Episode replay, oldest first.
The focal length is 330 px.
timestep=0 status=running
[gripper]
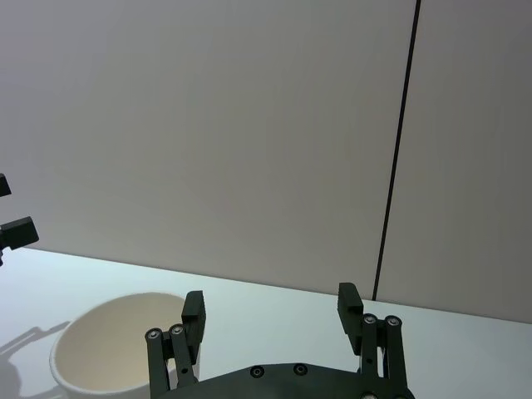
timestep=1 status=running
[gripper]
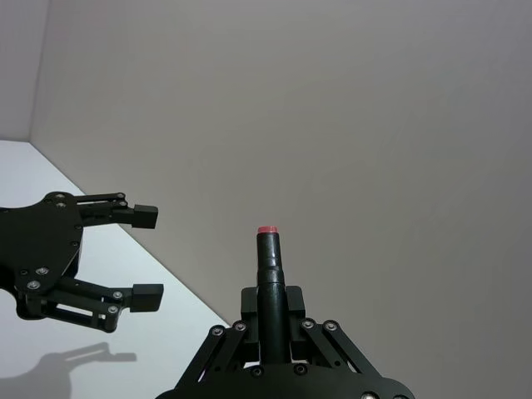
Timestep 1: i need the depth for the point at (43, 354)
About 31.1 cm.

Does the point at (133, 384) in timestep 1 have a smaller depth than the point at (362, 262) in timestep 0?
Yep.

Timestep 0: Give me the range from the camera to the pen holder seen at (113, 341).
About 23.7 cm.

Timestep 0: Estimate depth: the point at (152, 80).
About 38.7 cm.

